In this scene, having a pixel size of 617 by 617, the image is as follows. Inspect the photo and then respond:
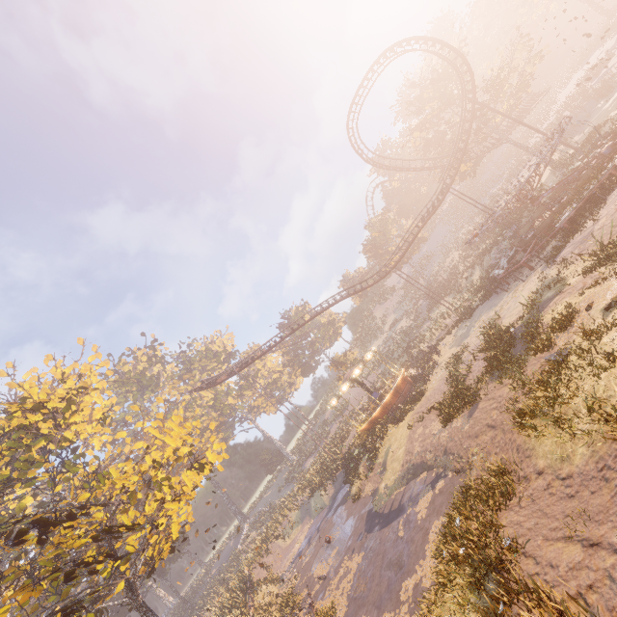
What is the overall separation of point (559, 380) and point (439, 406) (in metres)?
8.73

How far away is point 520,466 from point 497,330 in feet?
32.3

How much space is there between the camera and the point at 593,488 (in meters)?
6.13

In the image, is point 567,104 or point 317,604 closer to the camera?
point 317,604

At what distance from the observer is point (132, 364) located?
207ft

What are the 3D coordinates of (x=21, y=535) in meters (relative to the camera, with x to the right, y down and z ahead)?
(-9.42, 7.46, 10.13)

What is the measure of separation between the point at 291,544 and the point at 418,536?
24392mm

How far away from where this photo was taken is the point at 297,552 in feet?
89.1

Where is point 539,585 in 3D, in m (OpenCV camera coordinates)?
(4.21, 5.05, 5.62)

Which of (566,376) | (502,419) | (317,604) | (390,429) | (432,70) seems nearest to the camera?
(566,376)

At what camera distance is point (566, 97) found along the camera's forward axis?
4609 cm

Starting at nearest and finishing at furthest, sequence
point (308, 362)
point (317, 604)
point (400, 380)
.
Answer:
point (317, 604)
point (400, 380)
point (308, 362)

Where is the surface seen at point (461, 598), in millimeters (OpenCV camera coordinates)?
(3142, 5957, 6344)

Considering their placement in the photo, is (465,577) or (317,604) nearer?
(465,577)

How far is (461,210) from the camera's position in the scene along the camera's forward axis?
64.6 metres

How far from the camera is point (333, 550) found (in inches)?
749

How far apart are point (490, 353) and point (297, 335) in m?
49.3

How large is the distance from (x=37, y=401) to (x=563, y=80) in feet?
293

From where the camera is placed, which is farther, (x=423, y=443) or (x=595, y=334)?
(x=423, y=443)

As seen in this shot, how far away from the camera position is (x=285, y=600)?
19.8 meters

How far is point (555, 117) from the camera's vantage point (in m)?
45.6

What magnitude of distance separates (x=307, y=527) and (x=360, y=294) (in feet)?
188

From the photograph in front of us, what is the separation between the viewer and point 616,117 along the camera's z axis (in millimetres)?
25609
